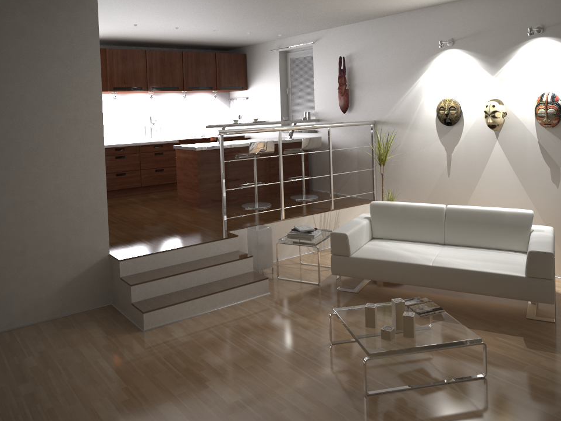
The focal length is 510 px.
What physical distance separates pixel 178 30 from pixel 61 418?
498 centimetres

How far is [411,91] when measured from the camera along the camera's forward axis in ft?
19.6

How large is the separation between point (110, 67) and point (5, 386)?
5040 millimetres

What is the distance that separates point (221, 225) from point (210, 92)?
13.6 ft

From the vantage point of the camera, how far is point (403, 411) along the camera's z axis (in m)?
3.05

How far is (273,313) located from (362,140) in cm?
314

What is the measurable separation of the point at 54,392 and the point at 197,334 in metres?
1.07

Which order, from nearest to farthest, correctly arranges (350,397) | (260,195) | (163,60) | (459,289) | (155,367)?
(350,397)
(155,367)
(459,289)
(260,195)
(163,60)

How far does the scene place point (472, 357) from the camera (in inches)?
142

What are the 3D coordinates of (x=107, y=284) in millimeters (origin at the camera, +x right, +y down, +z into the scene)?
(-1547, 650, 4723)

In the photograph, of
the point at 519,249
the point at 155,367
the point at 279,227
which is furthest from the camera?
the point at 279,227

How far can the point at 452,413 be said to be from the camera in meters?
3.02

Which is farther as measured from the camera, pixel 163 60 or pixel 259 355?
pixel 163 60

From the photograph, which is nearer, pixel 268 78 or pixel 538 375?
pixel 538 375

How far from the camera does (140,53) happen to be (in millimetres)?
7503

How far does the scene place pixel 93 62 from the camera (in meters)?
4.31

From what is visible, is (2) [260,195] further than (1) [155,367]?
Yes

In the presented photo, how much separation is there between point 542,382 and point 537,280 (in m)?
0.89

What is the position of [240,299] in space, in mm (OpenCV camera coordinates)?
(-354, 773, 4701)

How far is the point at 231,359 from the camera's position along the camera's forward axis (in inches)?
145

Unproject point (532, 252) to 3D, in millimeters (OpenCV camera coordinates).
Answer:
(1876, 302, 3911)

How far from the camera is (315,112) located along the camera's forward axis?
24.4 ft

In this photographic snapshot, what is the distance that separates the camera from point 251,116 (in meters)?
8.79
